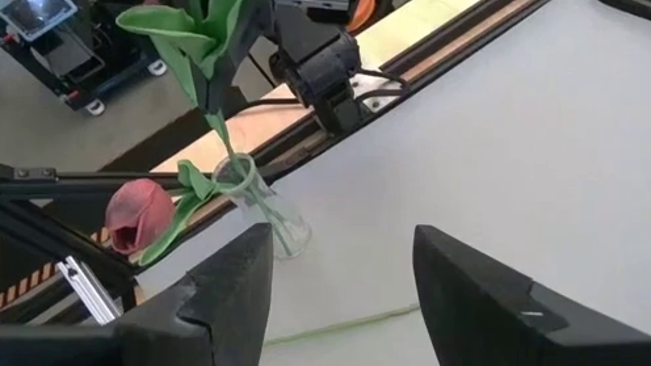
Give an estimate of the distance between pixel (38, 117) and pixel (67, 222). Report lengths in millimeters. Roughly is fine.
2708 mm
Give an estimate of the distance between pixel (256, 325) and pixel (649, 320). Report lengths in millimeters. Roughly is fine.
391 mm
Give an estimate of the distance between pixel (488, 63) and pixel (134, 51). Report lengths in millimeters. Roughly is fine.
2415 mm
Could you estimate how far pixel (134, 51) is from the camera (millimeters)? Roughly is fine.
2448 mm
